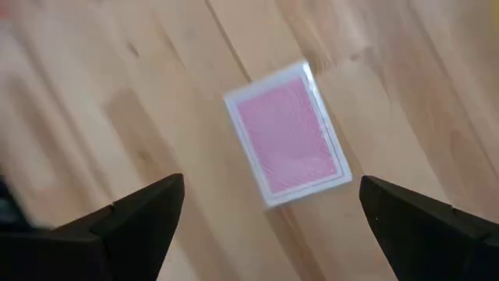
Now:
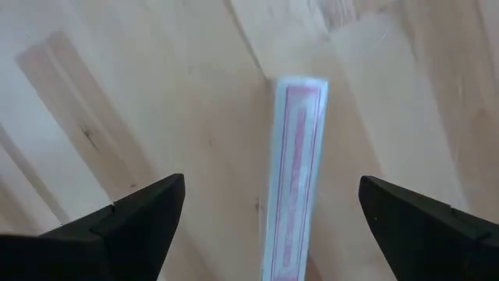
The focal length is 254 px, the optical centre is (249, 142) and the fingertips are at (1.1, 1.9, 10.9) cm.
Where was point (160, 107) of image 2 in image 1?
[193, 134]
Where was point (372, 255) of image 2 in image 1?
[372, 262]
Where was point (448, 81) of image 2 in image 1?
[419, 110]
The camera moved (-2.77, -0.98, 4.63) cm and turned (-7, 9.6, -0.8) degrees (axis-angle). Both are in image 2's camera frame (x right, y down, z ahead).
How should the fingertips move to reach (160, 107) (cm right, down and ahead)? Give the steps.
Match in image 1: (193, 134)
Lens distortion: small
Corrected for the turn = (193, 134) rotated by (7, -9.6, 0.8) degrees = (146, 100)
Parallax in x = 146 − 160 = -14 px
Pixels from centre = 146 − 249 = -103 px
Depth = (focal length × move right − pixels from centre × move ahead) / parallax = (254 × (-2.77) − (-103) × 4.63) / (-14) = (-703.58 − (-476.89)) / (-14) = -226.69 / (-14) = 16.2 cm
Right of the camera = (x − centre x) × depth / focal length = (160 − 249) × 16.2 / 254 = -5.7 cm
Down from the camera = (y − centre y) × depth / focal length = (107 − 142) × 16.2 / 254 = -2.2 cm
Offset = (right, down, depth) − fingertips = (-5.7, -2.2, 16.2) − (1.1, 1.9, 10.9) = (-6.8, -4.1, 5.3) cm
Would the fingertips close on that exact spot? no
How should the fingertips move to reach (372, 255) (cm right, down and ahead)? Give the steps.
Match in image 1: (372, 262)
Lens distortion: small
Corrected for the turn = (372, 262) rotated by (7, -9.6, 0.8) degrees = (317, 221)
Parallax in x = 317 − 372 = -55 px
Pixels from centre = 317 − 249 = 68 px
Depth = (focal length × move right − pixels from centre × move ahead) / parallax = (254 × (-2.77) − 68 × 4.63) / (-55) = (-703.58 − 314.84) / (-55) = -1018.42 / (-55) = 18.5 cm
Right of the camera = (x − centre x) × depth / focal length = (372 − 249) × 18.5 / 254 = 9.0 cm
Down from the camera = (y − centre y) × depth / focal length = (255 − 142) × 18.5 / 254 = 8.2 cm
Offset = (right, down, depth) − fingertips = (9.0, 8.2, 18.5) − (1.1, 1.9, 10.9) = (7.9, 6.3, 7.6) cm
Would the fingertips close on that exact spot? no
